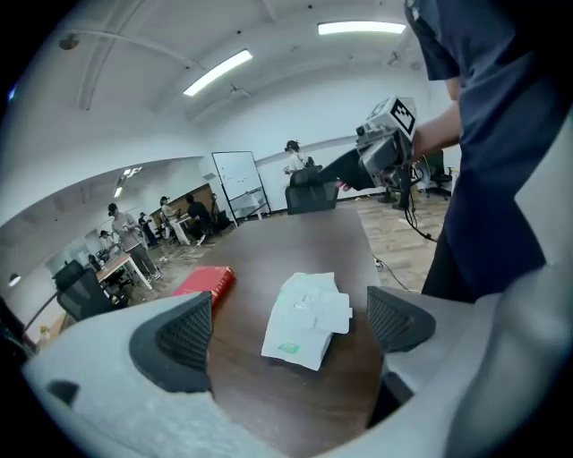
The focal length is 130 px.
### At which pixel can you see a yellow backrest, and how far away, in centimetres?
I don't see a yellow backrest.

### Where along the depth axis is the pack at (309,318), counting from the camera? Reply in plain English.
The scene depth at the pack at (309,318) is 23 cm.

